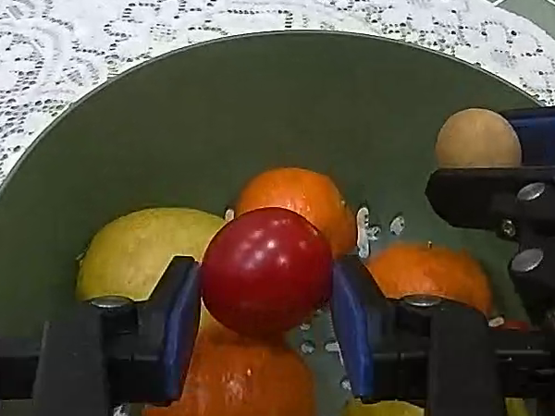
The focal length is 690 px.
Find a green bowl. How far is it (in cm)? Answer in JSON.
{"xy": [270, 84], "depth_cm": 25.0}
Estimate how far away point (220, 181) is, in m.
0.25
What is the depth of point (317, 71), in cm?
25.2
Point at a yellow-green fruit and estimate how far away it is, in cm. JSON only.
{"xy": [141, 250], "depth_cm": 19.8}
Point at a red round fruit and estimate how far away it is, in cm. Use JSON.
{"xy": [267, 270], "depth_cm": 14.6}
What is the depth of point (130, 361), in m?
0.10
